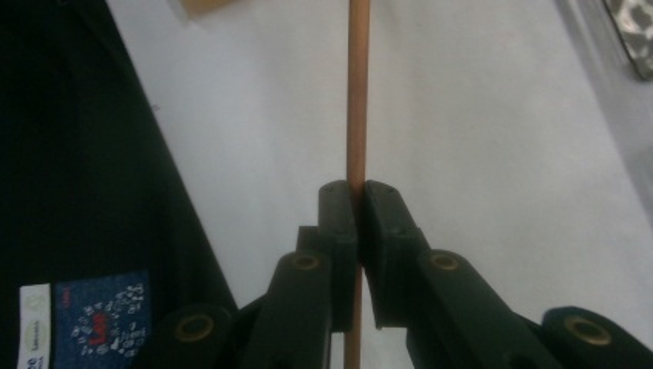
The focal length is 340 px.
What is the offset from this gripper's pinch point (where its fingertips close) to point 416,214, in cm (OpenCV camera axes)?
(3.8, 0.9, 6.0)

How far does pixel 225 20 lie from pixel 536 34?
0.165 metres

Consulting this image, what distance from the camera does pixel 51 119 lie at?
0.562 feet

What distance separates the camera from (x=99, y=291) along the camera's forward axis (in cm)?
17.1

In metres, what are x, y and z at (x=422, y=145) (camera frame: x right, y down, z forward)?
(0.050, -0.020, 0.173)

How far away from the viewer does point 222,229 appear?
0.538 ft

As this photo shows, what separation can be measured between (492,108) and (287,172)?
0.372 ft

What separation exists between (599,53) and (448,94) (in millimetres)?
90

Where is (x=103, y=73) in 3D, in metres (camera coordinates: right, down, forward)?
(-0.125, -0.063, 0.186)

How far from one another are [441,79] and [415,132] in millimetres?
32

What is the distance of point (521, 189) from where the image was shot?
178 mm

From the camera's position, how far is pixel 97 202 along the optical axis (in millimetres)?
173

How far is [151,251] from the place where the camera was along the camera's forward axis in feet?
0.593

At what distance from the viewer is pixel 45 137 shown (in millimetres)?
168

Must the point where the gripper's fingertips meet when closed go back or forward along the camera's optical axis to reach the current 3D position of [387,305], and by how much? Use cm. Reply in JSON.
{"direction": "back", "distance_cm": 3.6}

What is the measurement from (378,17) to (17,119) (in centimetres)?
18.7

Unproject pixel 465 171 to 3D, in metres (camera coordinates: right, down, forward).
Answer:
(0.073, -0.007, 0.175)

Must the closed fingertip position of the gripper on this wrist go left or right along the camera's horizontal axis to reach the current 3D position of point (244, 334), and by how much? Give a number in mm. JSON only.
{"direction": "left", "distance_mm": 24}

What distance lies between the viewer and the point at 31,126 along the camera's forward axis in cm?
16.6

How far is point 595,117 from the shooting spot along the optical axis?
0.596 ft

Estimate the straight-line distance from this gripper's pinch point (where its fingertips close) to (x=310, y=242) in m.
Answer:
0.036

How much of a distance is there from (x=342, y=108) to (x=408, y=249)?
0.363 ft
